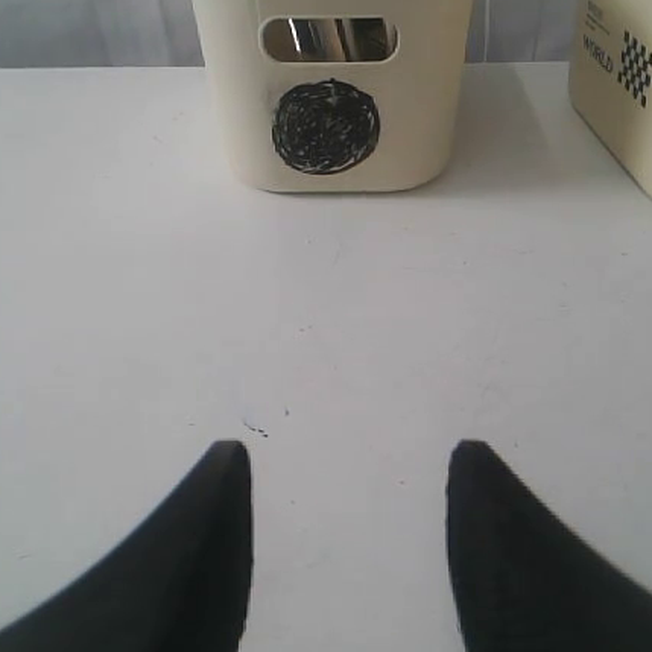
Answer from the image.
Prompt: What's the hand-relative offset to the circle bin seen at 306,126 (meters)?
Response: 0.023m to the left; 0.007m up; 0.367m forward

